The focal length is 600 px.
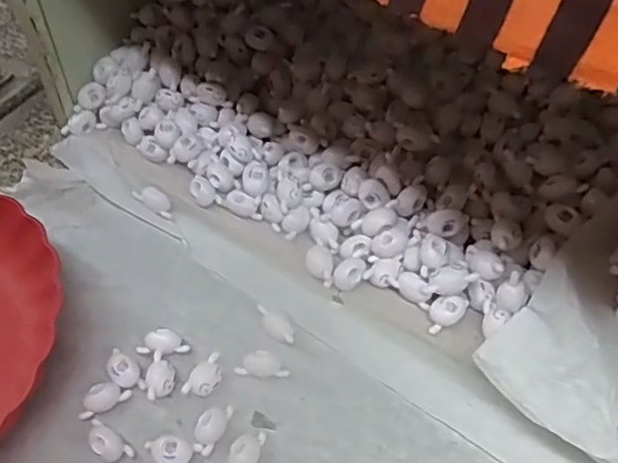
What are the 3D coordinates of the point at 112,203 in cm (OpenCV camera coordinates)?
(-15.6, -2.2, 46.7)

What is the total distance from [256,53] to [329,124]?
9.0cm

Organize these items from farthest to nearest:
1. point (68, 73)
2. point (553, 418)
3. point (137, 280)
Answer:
1. point (68, 73)
2. point (137, 280)
3. point (553, 418)

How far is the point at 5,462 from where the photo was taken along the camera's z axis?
33.2 cm

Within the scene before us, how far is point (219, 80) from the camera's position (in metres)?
0.487

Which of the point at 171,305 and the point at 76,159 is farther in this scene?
the point at 76,159

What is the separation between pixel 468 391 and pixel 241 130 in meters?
0.254

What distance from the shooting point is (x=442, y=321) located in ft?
1.273

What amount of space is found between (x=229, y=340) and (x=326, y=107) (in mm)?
205

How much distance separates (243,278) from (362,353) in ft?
0.330

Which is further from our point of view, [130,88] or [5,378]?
[130,88]

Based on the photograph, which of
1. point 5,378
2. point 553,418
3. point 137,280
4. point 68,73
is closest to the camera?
point 553,418

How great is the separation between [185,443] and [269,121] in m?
0.258

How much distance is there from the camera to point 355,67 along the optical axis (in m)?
0.506

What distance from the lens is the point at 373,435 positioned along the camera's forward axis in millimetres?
362

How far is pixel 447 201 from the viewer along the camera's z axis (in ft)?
1.411

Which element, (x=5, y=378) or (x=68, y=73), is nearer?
(x=5, y=378)

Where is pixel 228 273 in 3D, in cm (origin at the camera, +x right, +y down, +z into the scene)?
(-5.9, 3.1, 43.1)

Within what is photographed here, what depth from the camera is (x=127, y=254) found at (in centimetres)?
44.0

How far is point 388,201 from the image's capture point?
0.427 metres

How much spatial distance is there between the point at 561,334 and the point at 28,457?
325mm

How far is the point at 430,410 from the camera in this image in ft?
1.226

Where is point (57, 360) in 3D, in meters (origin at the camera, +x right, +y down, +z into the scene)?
(-0.168, 0.085, 0.377)
